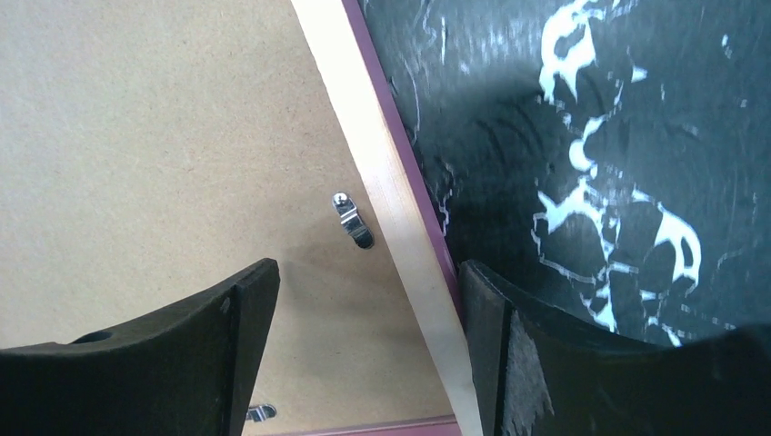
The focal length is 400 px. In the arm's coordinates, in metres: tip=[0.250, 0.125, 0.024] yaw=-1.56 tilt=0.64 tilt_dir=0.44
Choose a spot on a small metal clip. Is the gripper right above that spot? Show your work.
Small metal clip: pixel (352, 222)
Spot straight below the gripper: (374, 258)
Offset right in the image ≈ -0.008 m
Offset up in the image ≈ 0.015 m
Image right, in the arm's axes = (cos(yaw), sin(yaw)) = (cos(-1.56), sin(-1.56)) = (0.011, -1.000)
Image up, in the arm's axes = (-sin(yaw), cos(yaw)) = (1.000, 0.011)
Move = offset right · image right + offset up · image up = -0.008 · (0.011, -1.000) + 0.015 · (1.000, 0.011) = (0.015, 0.008) m
Target = tip + move = (0.250, 0.125) + (0.015, 0.008) = (0.265, 0.133) m
Length of the move = √(0.015² + 0.008²) = 0.017 m
Lined up (within 0.02 m)? 0.017 < 0.02, so yes
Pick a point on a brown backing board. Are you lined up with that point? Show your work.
Brown backing board: pixel (177, 165)
Spot straight below the gripper: (374, 258)
Offset right in the image ≈ -0.087 m
Offset up in the image ≈ 0.034 m
Image right, in the arm's axes = (cos(yaw), sin(yaw)) = (cos(-1.56), sin(-1.56)) = (0.011, -1.000)
Image up, in the arm's axes = (-sin(yaw), cos(yaw)) = (1.000, 0.011)
Move = offset right · image right + offset up · image up = -0.087 · (0.011, -1.000) + 0.034 · (1.000, 0.011) = (0.033, 0.087) m
Target = tip + move = (0.250, 0.125) + (0.033, 0.087) = (0.283, 0.212) m
Length of the move = √(0.033² + 0.087²) = 0.093 m
Lined up (within 0.02 m)? 0.093 ≥ 0.02, so no
